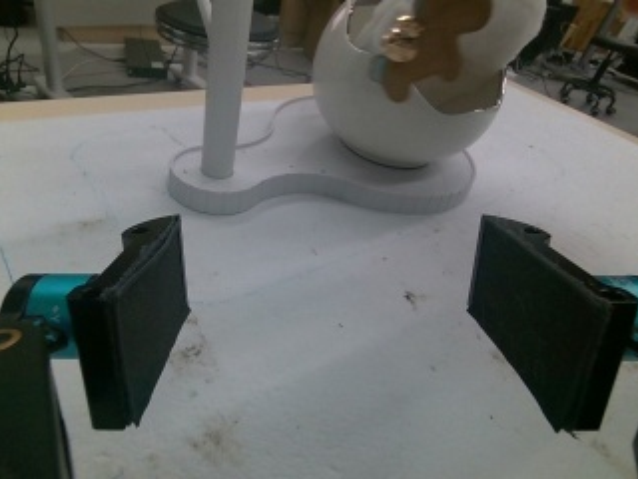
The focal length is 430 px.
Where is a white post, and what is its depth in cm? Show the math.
Location: (228, 28)
Endpoints: (207, 86), (241, 90)
Apparent size = sqrt((241 - 207)^2 + (90 - 86)^2) = 34 px
Physical size ≈ 1.8 cm
Distance = focal length * physical size / apparent size = 430 * 1.8 / 34 = 22.8 cm
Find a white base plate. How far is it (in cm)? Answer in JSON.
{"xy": [298, 164], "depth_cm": 29.2}
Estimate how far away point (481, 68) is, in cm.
28.9
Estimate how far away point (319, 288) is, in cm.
22.0
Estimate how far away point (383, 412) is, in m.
0.171
